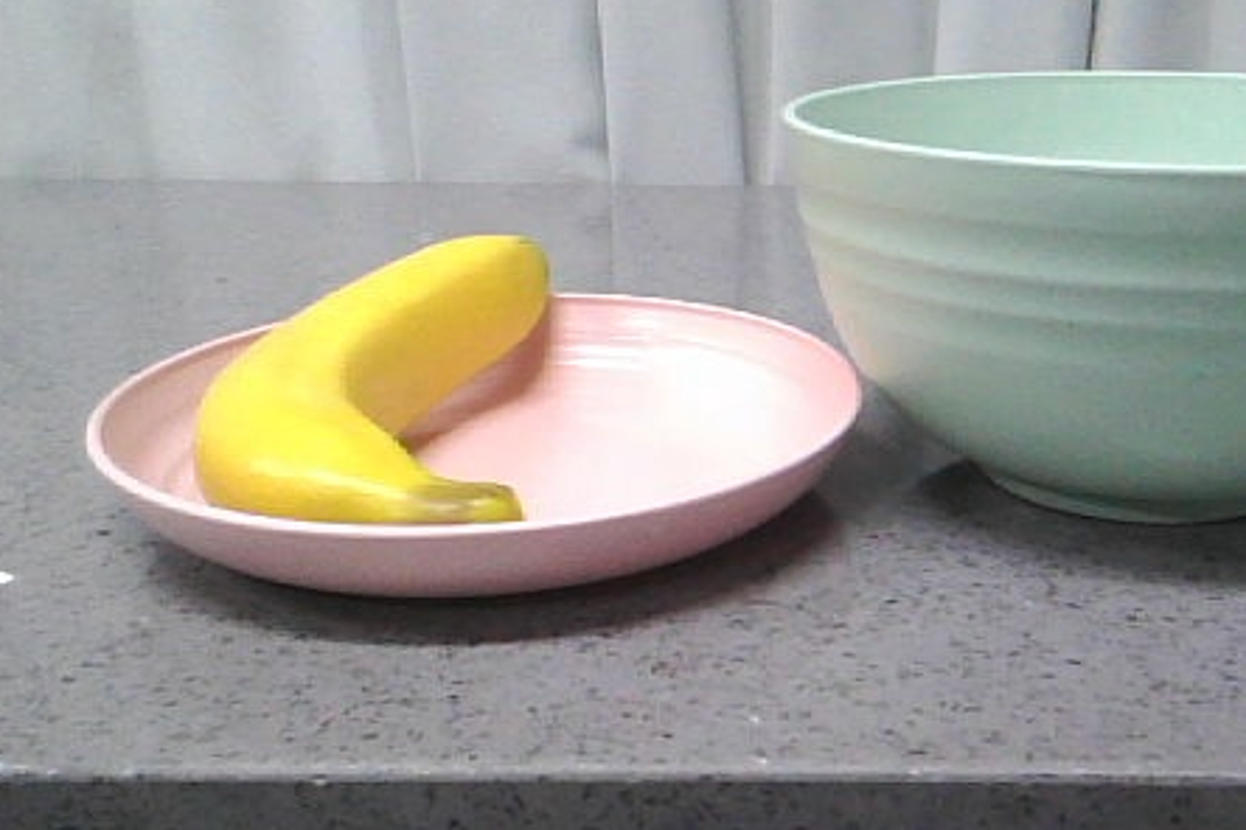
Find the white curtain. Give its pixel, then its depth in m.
(35, 35), 0.805 m
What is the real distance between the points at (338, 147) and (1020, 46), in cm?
41.6
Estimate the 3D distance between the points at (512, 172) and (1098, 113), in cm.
48.2
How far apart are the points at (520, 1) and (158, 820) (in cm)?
65.8
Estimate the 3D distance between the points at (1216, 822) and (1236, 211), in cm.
11.7
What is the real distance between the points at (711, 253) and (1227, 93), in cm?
45.6
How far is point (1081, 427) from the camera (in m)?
0.31
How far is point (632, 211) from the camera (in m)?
0.84
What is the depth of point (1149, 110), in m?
0.44
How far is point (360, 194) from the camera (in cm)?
85.3
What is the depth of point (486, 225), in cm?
84.4
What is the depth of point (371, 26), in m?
0.81
